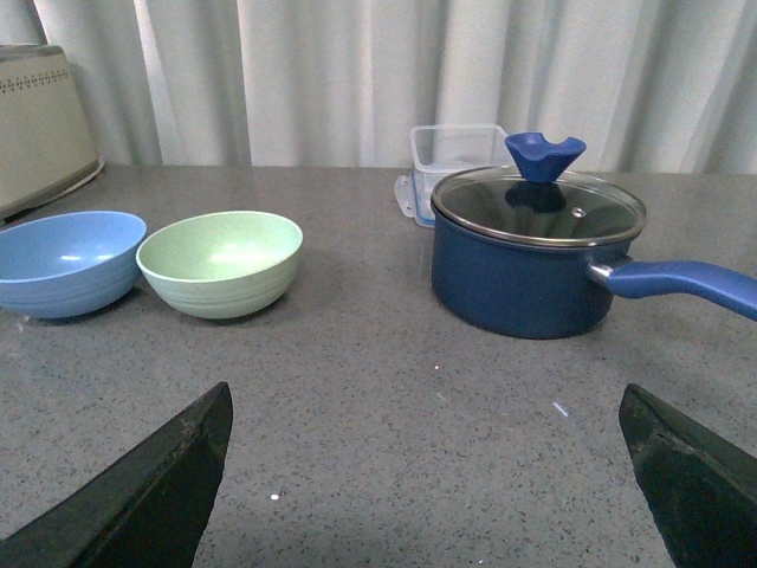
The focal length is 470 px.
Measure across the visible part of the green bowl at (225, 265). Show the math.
Real size: about 12.4 cm
Edges: (137, 264), (298, 264)
Size in pixels = 298 - 137 = 161 px
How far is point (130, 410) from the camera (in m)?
0.306
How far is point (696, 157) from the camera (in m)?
0.758
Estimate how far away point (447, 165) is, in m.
0.740
